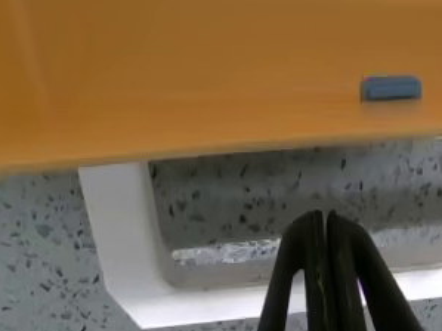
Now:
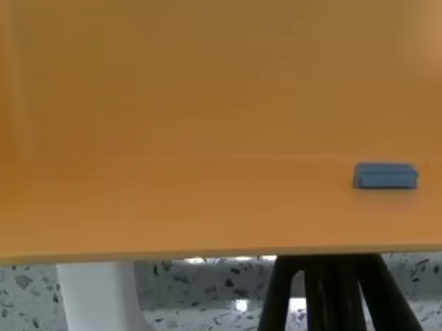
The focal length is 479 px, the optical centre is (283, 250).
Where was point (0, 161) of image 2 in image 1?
[18, 104]
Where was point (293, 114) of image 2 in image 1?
[295, 43]
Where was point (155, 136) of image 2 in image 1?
[164, 74]
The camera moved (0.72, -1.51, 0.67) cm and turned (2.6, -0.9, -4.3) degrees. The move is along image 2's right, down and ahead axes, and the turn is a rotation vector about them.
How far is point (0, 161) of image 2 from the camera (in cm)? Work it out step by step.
Match in image 1: (18, 104)
Lens distortion: small
With the camera's turn undone = (18, 104) rotated by (-2.6, 0.9, 4.3) degrees = (42, 110)
Shift in y = 110 − 161 = -51 px
Pixels from centre = 110 − 250 = -140 px
Depth = (focal length × move down − pixels from centre × move ahead) ÷ shift = (479 × (-1.51) − (-140) × 0.67) ÷ (-51) = (-723.29 − (-93.8)) ÷ (-51) = -629.49 ÷ (-51) = 12.3 cm
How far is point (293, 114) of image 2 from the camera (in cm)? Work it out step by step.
Match in image 1: (295, 43)
Lens distortion: small
With the camera's turn undone = (295, 43) rotated by (-2.6, 0.9, 4.3) degrees = (317, 70)
Shift in y = 70 − 114 = -44 px
Pixels from centre = 70 − 250 = -180 px
Depth = (focal length × move down − pixels from centre × move ahead) ÷ shift = (479 × (-1.51) − (-180) × 0.67) ÷ (-44) = (-723.29 − (-120.6)) ÷ (-44) = -602.69 ÷ (-44) = 13.7 cm
